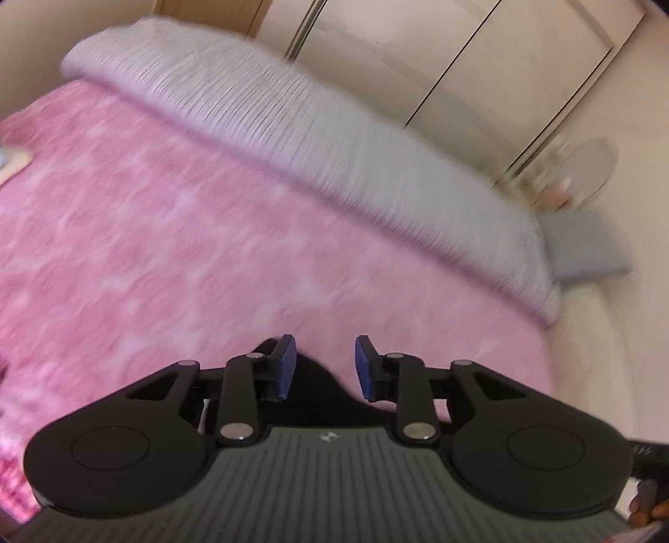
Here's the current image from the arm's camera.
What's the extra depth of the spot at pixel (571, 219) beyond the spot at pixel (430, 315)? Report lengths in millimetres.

247 mm

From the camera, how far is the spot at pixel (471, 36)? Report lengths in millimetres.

1325 mm

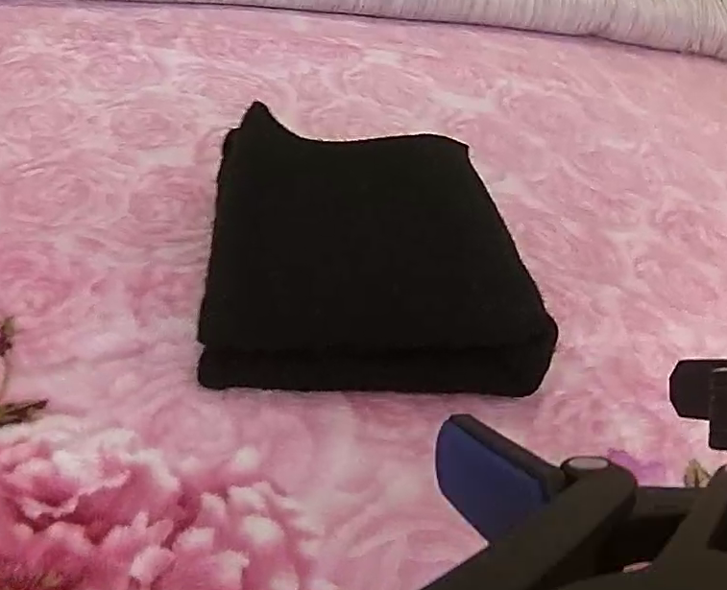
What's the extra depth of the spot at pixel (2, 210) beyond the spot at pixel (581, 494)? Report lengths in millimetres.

391 mm

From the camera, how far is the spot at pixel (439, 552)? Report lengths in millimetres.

325 mm

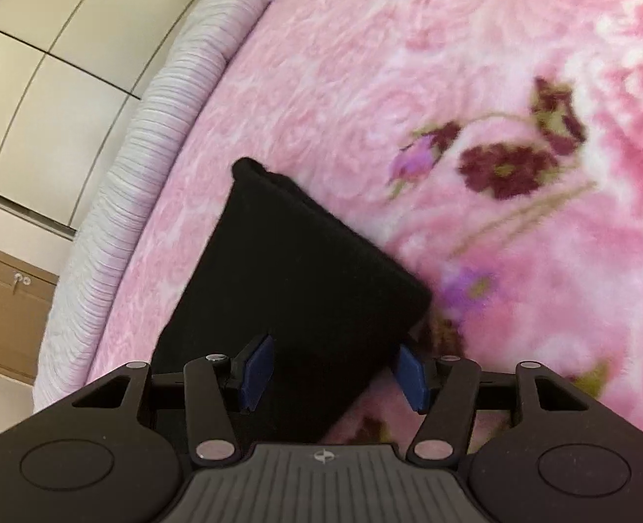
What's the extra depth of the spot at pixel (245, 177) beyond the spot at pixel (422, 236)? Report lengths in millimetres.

107 mm

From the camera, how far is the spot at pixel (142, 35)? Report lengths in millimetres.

1636 mm

